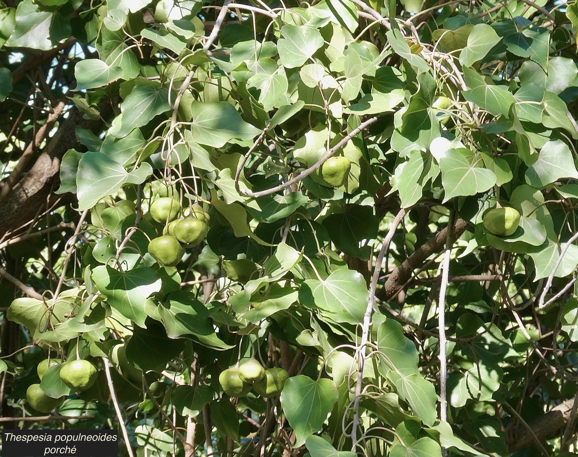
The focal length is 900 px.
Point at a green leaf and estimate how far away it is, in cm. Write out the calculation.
Position in the image: (189, 321)
Edges: (161, 303), (228, 349)
Apparent span = √((228 - 161)² + (349 - 303)²) = 81 px
Real span ≈ 7.4 cm
Depth = focal length · real span / apparent span = 900 · 7.4 / 81 = 82.2 cm
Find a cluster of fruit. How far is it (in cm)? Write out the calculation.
Position in the image: (253, 380)
Edges: (218, 380), (286, 379)
Apparent span = √((286 - 218)² + (380 - 379)²) = 68 px
Real span ≈ 6.5 cm
Depth = focal length · real span / apparent span = 900 · 6.5 / 68 = 86.0 cm
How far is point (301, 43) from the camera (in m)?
0.875
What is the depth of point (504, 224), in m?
0.818
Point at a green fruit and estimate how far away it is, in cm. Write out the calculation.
Position in the image: (502, 221)
Edges: (484, 223), (519, 219)
Apparent span = √((519 - 484)² + (223 - 219)²) = 35 px
Real span ≈ 3.2 cm
Depth = focal length · real span / apparent span = 900 · 3.2 / 35 = 82.3 cm
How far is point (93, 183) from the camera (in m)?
0.772
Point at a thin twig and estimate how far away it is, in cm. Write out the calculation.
Position in the image: (367, 326)
Edges: (351, 450), (401, 208)
Apparent span = √((401 - 351)² + (450 - 208)²) = 247 px
Real span ≈ 21.8 cm
Depth = focal length · real span / apparent span = 900 · 21.8 / 247 = 79.4 cm
